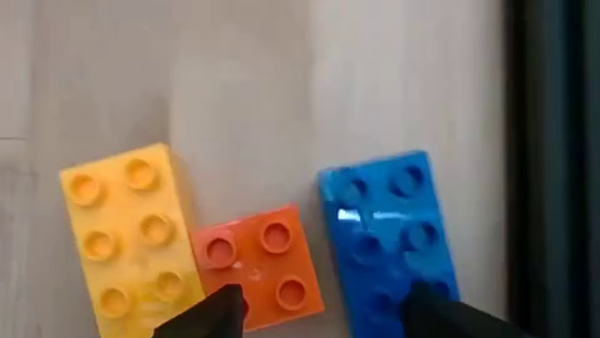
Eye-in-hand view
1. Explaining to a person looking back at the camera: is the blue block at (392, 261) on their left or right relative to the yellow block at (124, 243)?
left
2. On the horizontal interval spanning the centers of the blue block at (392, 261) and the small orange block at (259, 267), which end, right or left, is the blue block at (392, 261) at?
right
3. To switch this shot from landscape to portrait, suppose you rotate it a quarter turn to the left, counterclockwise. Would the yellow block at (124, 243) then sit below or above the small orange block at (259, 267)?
below
